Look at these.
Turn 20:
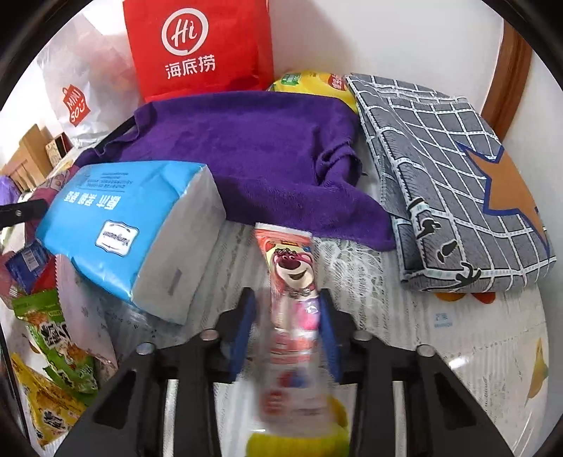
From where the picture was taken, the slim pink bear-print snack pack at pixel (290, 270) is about 0.12 metres away.
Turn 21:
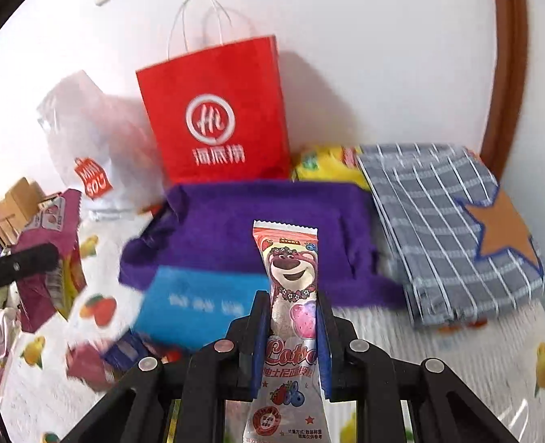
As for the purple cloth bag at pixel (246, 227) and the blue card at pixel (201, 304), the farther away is the purple cloth bag.
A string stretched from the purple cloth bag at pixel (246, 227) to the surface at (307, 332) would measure 0.29 metres.
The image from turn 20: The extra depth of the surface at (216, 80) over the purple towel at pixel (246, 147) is 0.03 metres.
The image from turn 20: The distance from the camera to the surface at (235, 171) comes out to 0.19 metres.
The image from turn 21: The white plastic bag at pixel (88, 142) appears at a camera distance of 0.34 metres.
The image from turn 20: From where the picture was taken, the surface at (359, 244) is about 0.15 metres away.
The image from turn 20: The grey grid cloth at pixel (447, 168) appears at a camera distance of 0.17 metres.
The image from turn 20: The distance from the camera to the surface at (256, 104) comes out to 0.26 metres.
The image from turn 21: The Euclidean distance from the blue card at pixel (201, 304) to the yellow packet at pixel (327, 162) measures 0.32 metres.
